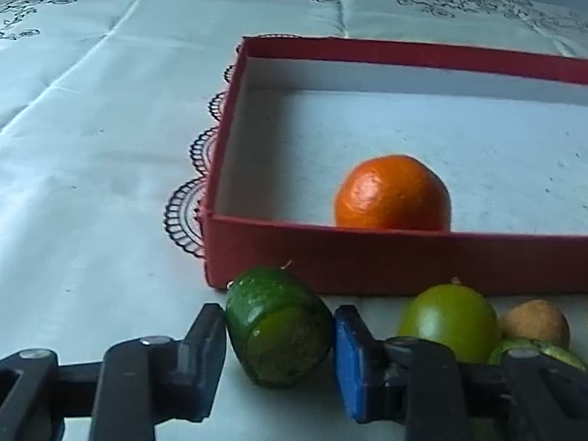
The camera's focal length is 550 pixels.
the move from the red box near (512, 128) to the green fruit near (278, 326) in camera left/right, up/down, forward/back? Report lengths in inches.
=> 6 inches left / 3 inches down / 7 inches back.
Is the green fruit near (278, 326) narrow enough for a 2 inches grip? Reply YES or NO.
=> YES.
